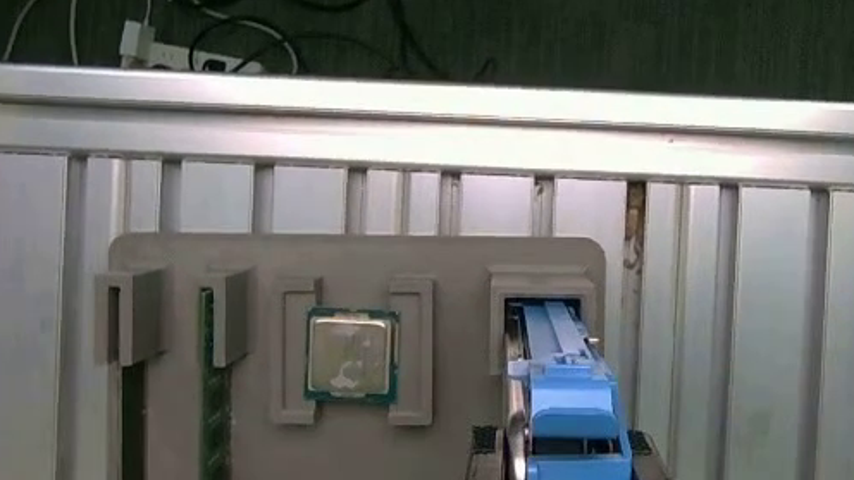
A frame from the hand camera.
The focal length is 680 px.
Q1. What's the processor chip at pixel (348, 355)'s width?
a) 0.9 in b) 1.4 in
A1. b) 1.4 in

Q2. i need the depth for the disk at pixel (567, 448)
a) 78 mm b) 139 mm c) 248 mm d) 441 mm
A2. b) 139 mm

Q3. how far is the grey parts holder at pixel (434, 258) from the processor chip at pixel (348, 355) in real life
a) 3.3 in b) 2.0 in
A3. b) 2.0 in

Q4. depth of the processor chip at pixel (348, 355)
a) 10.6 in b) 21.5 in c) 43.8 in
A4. a) 10.6 in

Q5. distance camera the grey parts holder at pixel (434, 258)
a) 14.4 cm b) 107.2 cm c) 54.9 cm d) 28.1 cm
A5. d) 28.1 cm

